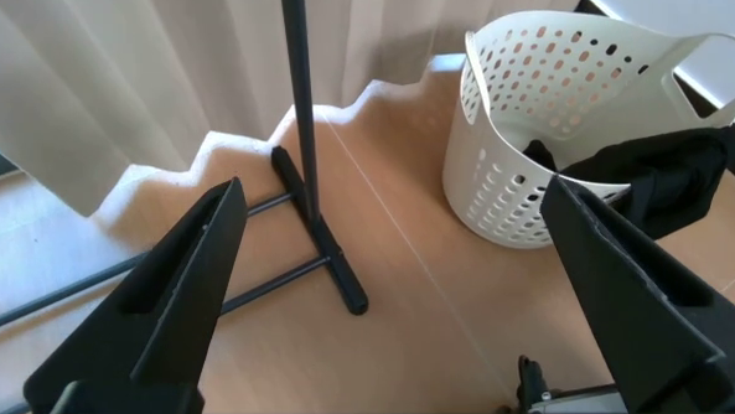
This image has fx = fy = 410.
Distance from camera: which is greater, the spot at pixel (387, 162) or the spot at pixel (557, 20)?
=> The spot at pixel (387, 162)
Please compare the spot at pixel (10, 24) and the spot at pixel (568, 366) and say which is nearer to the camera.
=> The spot at pixel (10, 24)
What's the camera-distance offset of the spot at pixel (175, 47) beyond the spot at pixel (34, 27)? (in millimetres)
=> Roughly 166 millimeters
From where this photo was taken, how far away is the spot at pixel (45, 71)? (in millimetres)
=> Roughly 594 millimeters
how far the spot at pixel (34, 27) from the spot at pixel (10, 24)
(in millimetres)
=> Roughly 28 millimeters
